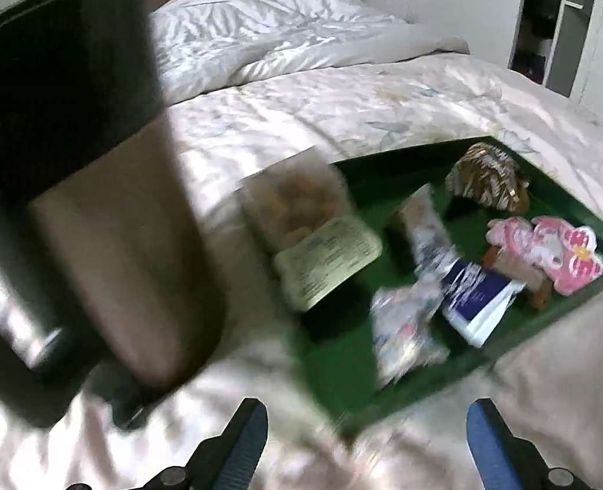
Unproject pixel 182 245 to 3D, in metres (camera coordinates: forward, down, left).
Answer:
(0.199, -0.002, 0.068)

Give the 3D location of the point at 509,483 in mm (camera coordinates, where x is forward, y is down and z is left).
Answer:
(58, 54, -46)

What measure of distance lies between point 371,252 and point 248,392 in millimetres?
116

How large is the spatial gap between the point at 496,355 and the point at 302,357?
0.390ft

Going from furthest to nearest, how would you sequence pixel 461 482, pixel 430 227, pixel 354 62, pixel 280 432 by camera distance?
pixel 354 62
pixel 430 227
pixel 280 432
pixel 461 482

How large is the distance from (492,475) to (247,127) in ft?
1.62

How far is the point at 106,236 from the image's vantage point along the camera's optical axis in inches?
5.75

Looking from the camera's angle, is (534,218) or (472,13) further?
(472,13)

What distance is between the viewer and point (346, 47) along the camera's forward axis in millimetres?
762

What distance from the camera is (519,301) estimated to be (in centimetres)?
22.7

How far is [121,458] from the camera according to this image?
17.0 centimetres

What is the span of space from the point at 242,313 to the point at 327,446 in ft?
0.37

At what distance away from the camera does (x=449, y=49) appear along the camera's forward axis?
2.939 feet

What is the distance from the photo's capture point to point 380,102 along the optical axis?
527mm

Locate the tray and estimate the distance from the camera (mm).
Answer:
(573, 294), 193 mm

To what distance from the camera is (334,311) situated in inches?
9.41

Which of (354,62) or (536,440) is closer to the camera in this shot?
(536,440)

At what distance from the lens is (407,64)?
77.8 centimetres
